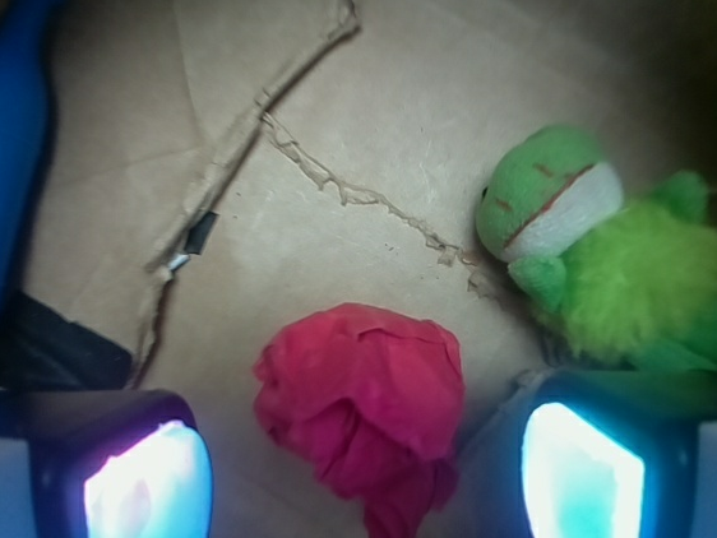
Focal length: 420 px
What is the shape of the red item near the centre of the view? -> It is an irregular, crumpled, roughly rounded bundle with a tail-like end.
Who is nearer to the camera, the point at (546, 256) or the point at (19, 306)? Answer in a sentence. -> Between the point at (19, 306) and the point at (546, 256), the nearer to the camera turns out to be the point at (546, 256).
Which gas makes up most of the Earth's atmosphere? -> Nitrogen
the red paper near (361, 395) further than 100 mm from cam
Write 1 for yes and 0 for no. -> 0
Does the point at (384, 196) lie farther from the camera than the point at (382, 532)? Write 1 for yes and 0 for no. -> 1
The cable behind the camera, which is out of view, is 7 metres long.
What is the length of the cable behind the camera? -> 7 metres
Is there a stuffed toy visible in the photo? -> Yes, a stuffed toy is visible.
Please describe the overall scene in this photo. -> The photo shows a brown, cardboard-like surface with torn edges, on which a crumpled red item and a green plush toy rest. A blue object and a black object are partly visible at the left. Two gripper fingers with brightly glowing areas appear along the bottom.
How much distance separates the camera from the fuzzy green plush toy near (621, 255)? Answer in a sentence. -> From the viewpoint of this photo, the fuzzy green plush toy near (621, 255) is 89 mm away.
